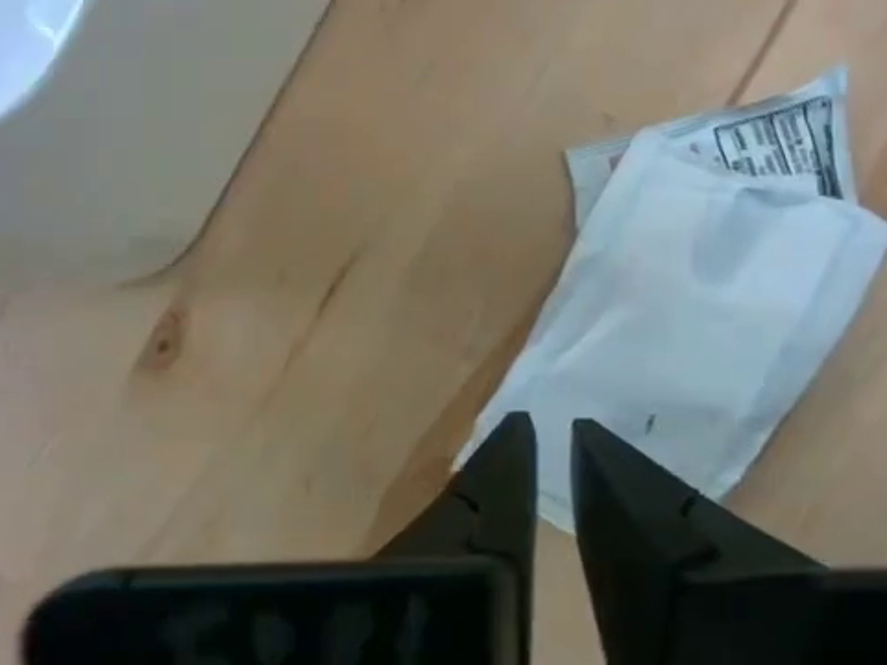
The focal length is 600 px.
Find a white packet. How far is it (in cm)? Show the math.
Pixel: (701, 314)
Edge pixels: (558, 284), (786, 409)
Apparent size = sqrt((786 - 558)**2 + (409 - 284)**2) = 260 px
True size ~ 5.8 cm
Distance = focal length * true size / apparent size = 600 * 5.8 / 260 = 13.4 cm
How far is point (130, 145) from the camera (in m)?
0.100
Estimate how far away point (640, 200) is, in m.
0.130
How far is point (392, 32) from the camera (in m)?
0.133
